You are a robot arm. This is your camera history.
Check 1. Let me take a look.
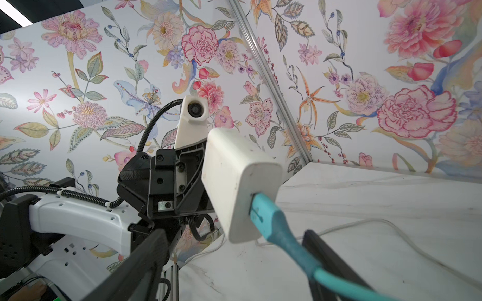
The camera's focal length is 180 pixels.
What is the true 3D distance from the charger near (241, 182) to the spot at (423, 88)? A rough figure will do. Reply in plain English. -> Straight-line distance, the charger near (241, 182) to the spot at (423, 88): 556 mm.
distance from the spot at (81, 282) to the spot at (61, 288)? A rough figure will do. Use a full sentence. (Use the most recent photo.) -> The spot at (61, 288) lies at a distance from the spot at (81, 282) of about 26 mm.
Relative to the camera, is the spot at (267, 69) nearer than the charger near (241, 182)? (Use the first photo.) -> no
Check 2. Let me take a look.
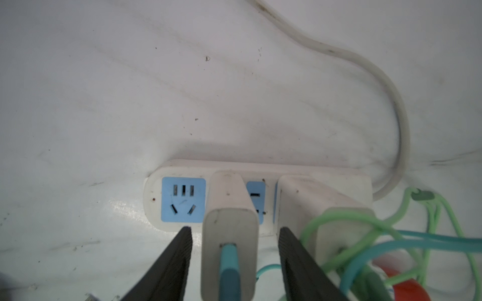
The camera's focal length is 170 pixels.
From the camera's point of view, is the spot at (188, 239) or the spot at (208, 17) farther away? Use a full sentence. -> Comparing the spot at (188, 239) and the spot at (208, 17), the more distant object is the spot at (208, 17).
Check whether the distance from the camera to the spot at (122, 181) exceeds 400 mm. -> no
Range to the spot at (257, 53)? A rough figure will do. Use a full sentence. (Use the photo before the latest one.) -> The spot at (257, 53) sits 800 mm from the camera.
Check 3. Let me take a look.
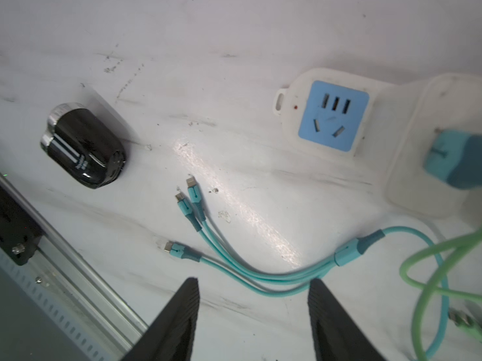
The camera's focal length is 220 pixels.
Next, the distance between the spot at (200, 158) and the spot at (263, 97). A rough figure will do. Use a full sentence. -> The segment joining the spot at (200, 158) and the spot at (263, 97) has a length of 73 mm.
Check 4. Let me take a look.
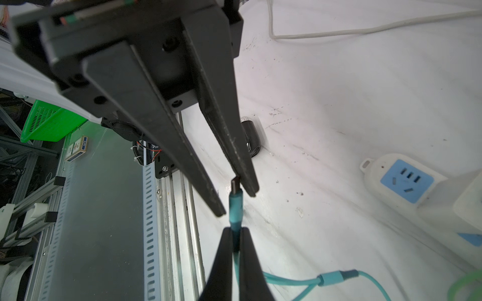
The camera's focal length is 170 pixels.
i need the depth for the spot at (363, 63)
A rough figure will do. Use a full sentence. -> The picture puts the spot at (363, 63) at a depth of 275 mm.
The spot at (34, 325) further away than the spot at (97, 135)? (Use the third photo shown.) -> yes
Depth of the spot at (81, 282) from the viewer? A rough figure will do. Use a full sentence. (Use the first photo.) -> The distance from the camera to the spot at (81, 282) is 307 mm.
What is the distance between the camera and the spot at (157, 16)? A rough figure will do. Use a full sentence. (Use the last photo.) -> The range from the camera to the spot at (157, 16) is 66 mm.
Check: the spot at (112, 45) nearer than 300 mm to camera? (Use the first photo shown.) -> no
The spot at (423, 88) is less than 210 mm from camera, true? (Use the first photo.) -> no
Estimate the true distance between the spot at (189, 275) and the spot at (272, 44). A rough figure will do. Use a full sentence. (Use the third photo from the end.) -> The spot at (189, 275) and the spot at (272, 44) are 221 mm apart.
